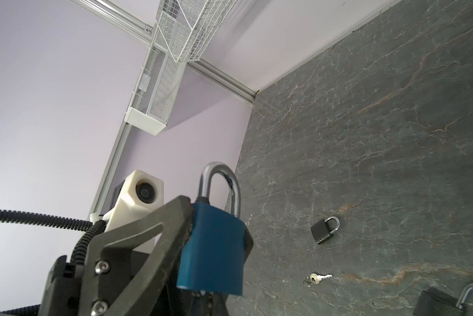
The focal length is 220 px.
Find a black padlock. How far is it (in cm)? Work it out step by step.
Pixel: (323, 232)
Endpoints: (313, 236), (338, 219)
Size in pixels = √((338 - 313)² + (236 - 219)²) = 30 px
Real size ≈ 5.0 cm
Distance from the camera = focal length · real size / size in pixels = 220 · 5.0 / 30 = 36.7 cm
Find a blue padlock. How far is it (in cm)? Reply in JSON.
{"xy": [216, 247], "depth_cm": 9.6}
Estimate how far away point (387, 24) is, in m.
0.394
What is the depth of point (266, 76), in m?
0.727
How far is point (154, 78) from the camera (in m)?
0.697
